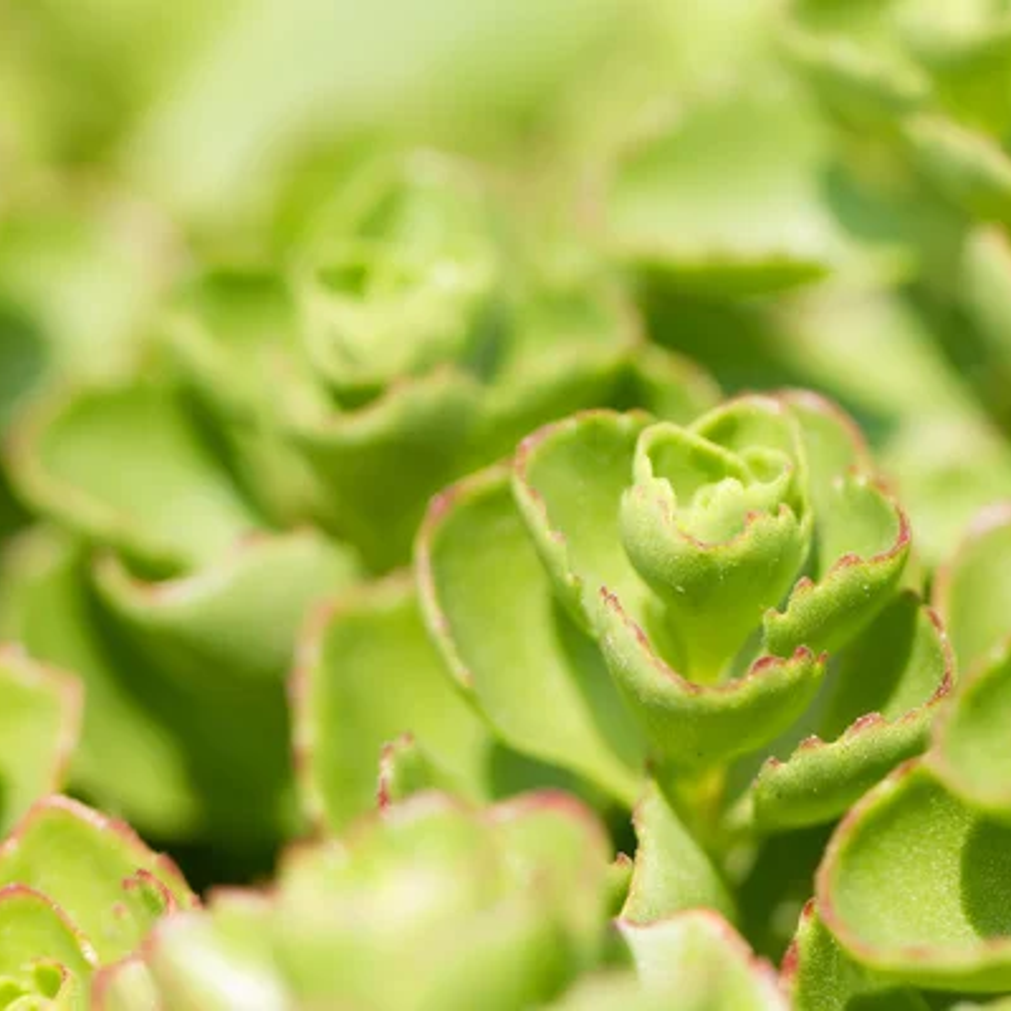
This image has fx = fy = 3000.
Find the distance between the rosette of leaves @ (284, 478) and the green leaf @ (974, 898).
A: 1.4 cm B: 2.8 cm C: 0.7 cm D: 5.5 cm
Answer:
D: 5.5 cm
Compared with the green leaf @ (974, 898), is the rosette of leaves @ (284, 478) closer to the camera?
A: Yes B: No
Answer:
B: No
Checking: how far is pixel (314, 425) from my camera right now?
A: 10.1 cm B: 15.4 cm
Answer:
B: 15.4 cm
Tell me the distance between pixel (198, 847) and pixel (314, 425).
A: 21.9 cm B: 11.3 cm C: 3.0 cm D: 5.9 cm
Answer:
C: 3.0 cm
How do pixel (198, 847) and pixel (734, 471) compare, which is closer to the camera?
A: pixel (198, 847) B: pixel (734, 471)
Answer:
B: pixel (734, 471)
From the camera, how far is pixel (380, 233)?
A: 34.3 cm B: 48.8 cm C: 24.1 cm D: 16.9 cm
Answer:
D: 16.9 cm
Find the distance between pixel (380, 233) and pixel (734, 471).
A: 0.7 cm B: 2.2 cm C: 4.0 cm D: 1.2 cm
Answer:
C: 4.0 cm
